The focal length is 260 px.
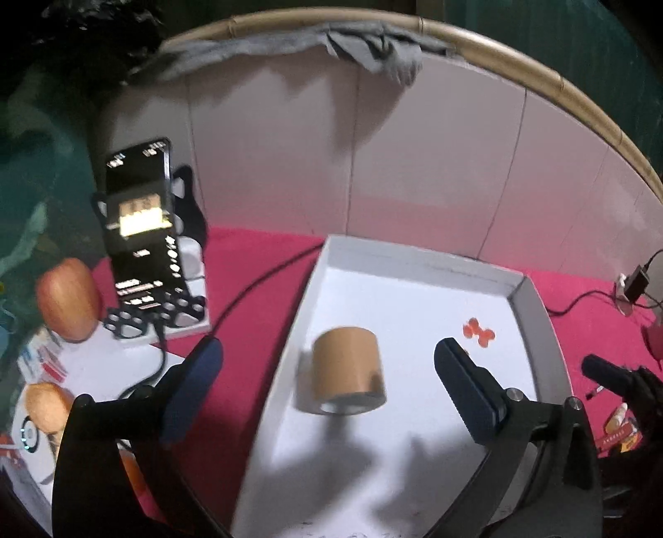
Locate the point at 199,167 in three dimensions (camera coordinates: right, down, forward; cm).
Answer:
(-16.3, -13.1, 27.6)

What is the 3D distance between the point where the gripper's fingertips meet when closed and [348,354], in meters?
0.022

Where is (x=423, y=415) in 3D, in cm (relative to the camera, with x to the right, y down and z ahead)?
(7.4, 11.3, 16.5)

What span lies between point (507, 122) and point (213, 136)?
344 millimetres

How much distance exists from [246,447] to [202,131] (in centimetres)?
32.3

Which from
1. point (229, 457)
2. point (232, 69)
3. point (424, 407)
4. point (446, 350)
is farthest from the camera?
point (232, 69)

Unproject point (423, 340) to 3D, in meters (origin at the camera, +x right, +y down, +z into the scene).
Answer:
(0.090, 0.065, 0.220)

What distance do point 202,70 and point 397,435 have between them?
400 millimetres

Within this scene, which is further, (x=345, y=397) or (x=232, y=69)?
(x=232, y=69)

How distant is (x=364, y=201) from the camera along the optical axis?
0.957ft

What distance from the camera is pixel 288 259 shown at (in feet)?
0.965

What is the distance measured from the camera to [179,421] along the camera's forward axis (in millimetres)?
65

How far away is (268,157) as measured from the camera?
0.266 m

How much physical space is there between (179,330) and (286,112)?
0.241 metres

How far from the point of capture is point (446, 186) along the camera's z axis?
265 mm

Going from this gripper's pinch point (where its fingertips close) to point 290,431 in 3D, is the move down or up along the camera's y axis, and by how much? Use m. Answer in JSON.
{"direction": "down", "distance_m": 0.079}

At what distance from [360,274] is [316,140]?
0.156 metres

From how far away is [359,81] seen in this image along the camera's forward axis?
203 mm

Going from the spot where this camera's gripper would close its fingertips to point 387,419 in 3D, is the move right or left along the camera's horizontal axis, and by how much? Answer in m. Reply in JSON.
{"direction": "right", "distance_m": 0.045}

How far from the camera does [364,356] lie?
143 mm

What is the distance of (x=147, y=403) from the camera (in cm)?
5.8

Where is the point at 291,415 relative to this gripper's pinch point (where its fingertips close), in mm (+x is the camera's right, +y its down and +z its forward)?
(-26, 71, 33)

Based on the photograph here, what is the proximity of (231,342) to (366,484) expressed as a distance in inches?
6.29

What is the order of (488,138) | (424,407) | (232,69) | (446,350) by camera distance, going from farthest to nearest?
(488,138) > (232,69) > (424,407) > (446,350)

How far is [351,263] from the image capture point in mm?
278

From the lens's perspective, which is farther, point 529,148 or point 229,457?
point 529,148
